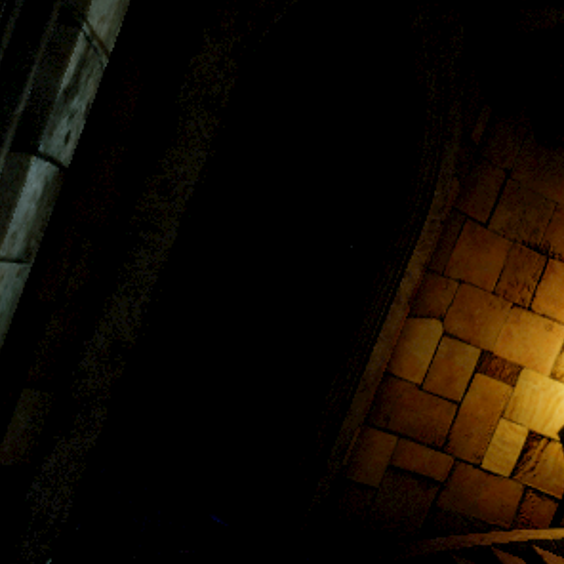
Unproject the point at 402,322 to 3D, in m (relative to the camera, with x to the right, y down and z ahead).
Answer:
(1.32, 0.46, 6.53)

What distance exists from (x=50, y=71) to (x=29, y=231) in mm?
527

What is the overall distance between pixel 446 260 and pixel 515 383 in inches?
67.7

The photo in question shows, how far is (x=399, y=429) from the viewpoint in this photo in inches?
263

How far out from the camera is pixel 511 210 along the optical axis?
269 inches

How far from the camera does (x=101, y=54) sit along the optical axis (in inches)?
87.9

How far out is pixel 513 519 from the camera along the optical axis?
6878 millimetres

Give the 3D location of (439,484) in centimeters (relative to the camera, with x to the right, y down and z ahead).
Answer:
(185, 239, 685)

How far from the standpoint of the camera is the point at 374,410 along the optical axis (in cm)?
655

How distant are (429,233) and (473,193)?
0.85 metres

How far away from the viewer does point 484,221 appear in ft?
22.2

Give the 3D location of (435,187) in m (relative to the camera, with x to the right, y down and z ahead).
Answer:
(1.50, -0.89, 6.01)

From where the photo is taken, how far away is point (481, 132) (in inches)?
259

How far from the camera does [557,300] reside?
6.97m

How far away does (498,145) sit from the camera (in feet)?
22.0
